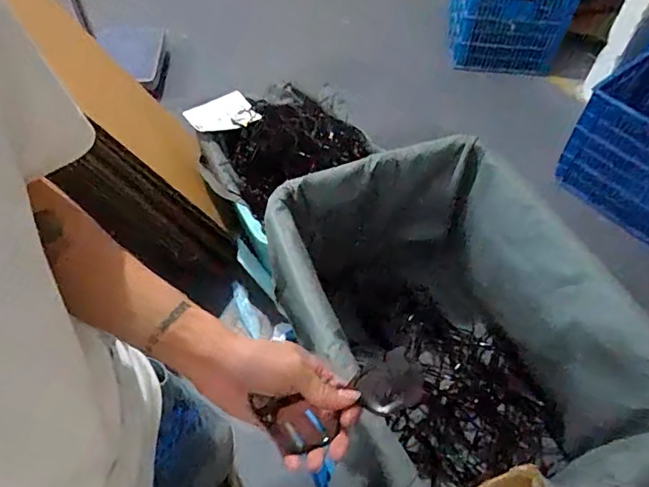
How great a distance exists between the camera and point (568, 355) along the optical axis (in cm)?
86.7

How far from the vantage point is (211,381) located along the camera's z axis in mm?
394

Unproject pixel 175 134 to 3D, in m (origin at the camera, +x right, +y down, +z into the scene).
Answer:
(-0.498, -0.358, 1.698)

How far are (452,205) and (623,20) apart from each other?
80.02 inches

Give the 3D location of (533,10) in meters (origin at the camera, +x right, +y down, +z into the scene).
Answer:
(0.817, -0.904, 2.062)

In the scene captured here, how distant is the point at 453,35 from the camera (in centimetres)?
239.7

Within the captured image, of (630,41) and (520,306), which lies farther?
(630,41)

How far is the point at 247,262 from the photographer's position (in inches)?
58.20

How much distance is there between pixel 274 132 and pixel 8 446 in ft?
4.013

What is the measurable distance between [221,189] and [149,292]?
1.039m

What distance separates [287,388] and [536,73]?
2241 mm

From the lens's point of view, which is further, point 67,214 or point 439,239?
point 439,239

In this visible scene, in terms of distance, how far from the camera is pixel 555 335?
34.66 inches

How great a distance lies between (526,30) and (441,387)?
1740mm

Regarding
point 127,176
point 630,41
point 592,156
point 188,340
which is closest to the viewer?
point 188,340

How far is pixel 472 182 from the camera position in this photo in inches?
38.90

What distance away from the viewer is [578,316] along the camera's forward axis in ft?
2.711

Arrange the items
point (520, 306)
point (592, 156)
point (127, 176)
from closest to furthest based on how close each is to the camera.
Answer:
point (520, 306) < point (127, 176) < point (592, 156)

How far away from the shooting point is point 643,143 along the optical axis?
5.279 feet

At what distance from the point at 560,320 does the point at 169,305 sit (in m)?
0.710

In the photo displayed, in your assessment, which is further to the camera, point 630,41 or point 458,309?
point 630,41

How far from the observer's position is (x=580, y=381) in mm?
859

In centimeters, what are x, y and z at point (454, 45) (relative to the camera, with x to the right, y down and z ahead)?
(60.2, -91.1, 242.8)
